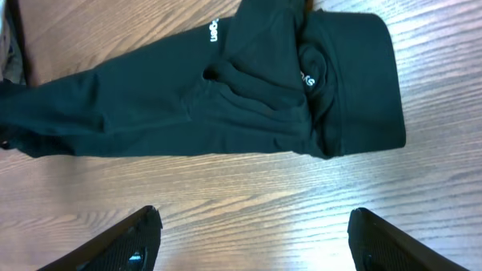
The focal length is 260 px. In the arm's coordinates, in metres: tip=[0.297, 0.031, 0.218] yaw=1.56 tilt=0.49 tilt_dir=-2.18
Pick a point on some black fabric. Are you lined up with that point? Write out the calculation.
Black fabric: pixel (209, 93)
Spot straight below the gripper: (330, 130)
Error right in the picture ≈ -0.141 m
Error up in the picture ≈ 0.037 m
Picture right, in the arm's axes = (cos(yaw), sin(yaw)) = (cos(1.56), sin(1.56)) = (0.011, 1.000)
Picture up, in the arm's axes = (-sin(yaw), cos(yaw)) = (-1.000, 0.011)
Move = error right · picture right + error up · picture up = -0.141 · (0.011, 1.000) + 0.037 · (-1.000, 0.011) = (-0.039, -0.141) m
Goal = tip + move = (0.297, 0.031) + (-0.039, -0.141) = (0.258, -0.110) m
Length of the move = √((-0.039)² + (-0.141)²) = 0.146 m
Lined up (within 0.02 m)? 0.146 ≥ 0.02, so no
